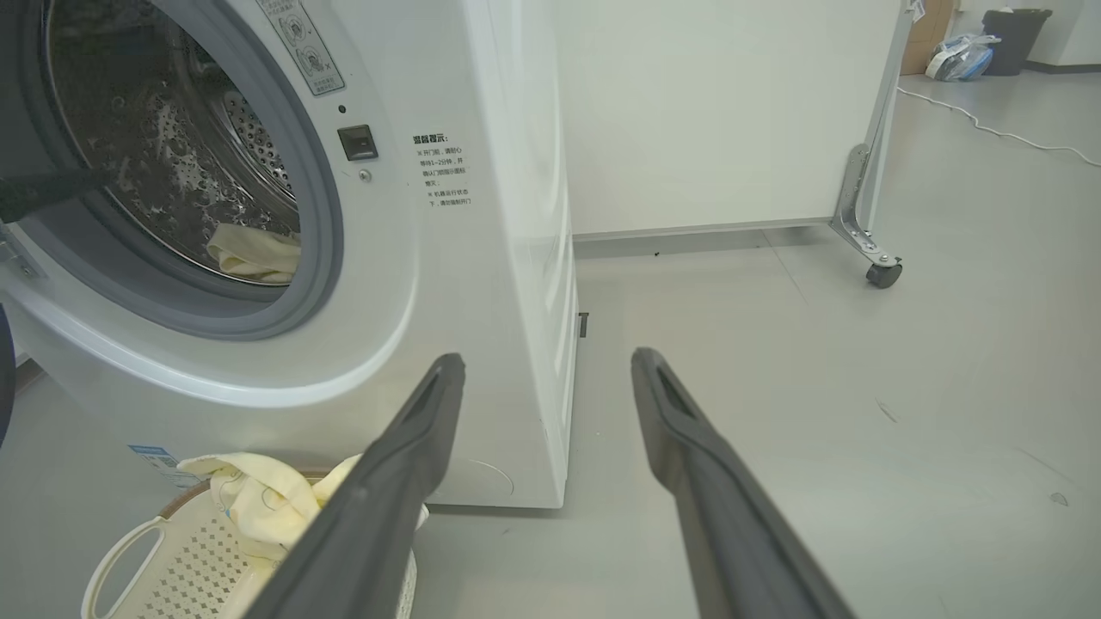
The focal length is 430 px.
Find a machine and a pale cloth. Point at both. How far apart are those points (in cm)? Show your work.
Machine: pixel (338, 123), depth ≈ 28.1 cm
Pale cloth: pixel (258, 254), depth ≈ 47.6 cm
Offset in the image plane ≈ 20.0 cm
Depth offset = 47.6 − 28.1 = 19.5 cm
Total distance = √(offset in the image plane² + depth offset²) = √(20.0² + 19.5²) = 27.9 cm
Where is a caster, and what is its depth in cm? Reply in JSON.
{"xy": [881, 276], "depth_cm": 83.2}
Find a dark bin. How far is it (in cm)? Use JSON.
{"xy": [1015, 45], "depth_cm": 162.4}
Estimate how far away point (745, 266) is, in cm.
95.2
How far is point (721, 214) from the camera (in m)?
0.96
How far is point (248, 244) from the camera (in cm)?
48.0
